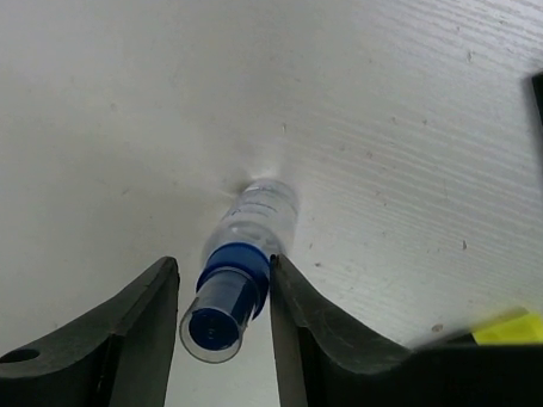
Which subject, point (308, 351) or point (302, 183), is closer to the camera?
point (308, 351)

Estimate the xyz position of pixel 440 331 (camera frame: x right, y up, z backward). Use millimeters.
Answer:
(88, -67, -252)

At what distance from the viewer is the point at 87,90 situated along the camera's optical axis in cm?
24.0

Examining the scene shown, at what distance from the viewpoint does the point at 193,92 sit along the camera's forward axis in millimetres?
235

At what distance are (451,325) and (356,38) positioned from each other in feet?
0.500

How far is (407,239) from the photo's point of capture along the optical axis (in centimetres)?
24.2

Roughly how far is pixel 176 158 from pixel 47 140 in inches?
2.89

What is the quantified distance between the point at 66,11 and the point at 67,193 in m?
0.096

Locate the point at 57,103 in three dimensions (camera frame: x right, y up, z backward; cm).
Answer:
(-11.4, 5.3, -24.3)

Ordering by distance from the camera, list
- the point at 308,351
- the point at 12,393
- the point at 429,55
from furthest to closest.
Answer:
the point at 429,55, the point at 308,351, the point at 12,393

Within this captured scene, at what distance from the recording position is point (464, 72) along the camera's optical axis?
0.220m

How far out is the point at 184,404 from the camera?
280 mm

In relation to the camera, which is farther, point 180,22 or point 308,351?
point 180,22

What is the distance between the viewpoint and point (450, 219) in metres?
0.237

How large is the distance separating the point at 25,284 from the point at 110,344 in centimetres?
23.0

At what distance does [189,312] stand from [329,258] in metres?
0.134

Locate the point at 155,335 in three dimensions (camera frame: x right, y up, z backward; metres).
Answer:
(-0.026, -0.030, -0.104)

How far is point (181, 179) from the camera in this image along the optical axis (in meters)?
0.246

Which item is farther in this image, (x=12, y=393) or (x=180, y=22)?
(x=180, y=22)

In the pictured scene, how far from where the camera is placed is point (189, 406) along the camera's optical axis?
0.919 feet

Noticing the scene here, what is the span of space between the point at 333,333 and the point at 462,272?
0.588ft

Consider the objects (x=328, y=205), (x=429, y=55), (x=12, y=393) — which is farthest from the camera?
(x=328, y=205)

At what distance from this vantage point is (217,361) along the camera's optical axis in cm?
12.6
